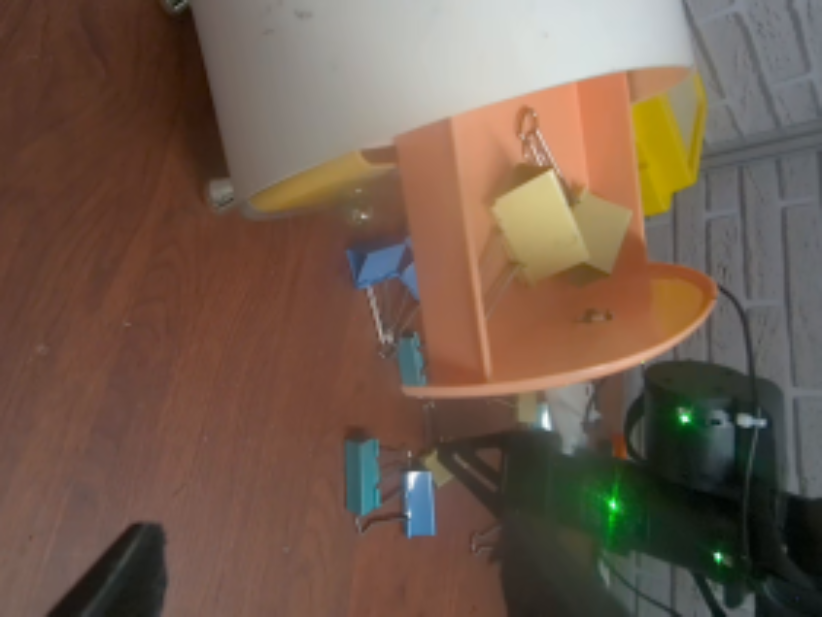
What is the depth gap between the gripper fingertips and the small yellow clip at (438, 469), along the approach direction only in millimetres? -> Roughly 256 millimetres.
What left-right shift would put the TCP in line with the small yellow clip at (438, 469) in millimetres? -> Right 92 millimetres.
